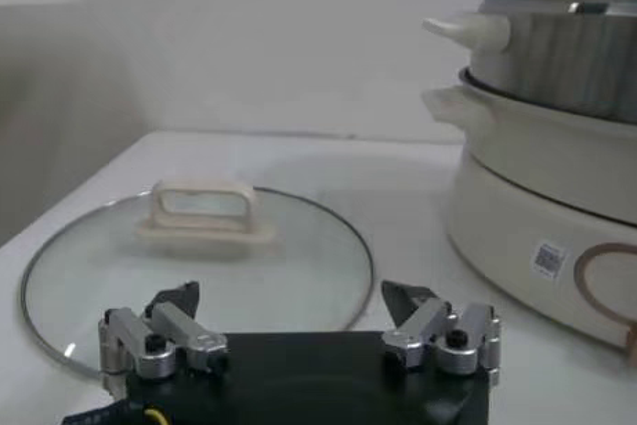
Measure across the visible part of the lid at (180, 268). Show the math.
Actual size ≈ 28.4 cm
Opposite edges: (21, 298), (359, 236)
Apparent size = √((359 − 21)² + (298 − 236)²) = 344 px
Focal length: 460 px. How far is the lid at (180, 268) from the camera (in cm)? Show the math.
Depth = focal length × actual size / apparent size = 460 × 28.4 / 344 = 38.0 cm
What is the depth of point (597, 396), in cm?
26.1
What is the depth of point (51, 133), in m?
0.766
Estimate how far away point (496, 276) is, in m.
0.339
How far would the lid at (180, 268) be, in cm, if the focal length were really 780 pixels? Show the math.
Depth = focal length × actual size / apparent size = 780 × 28.4 / 344 = 64.4 cm
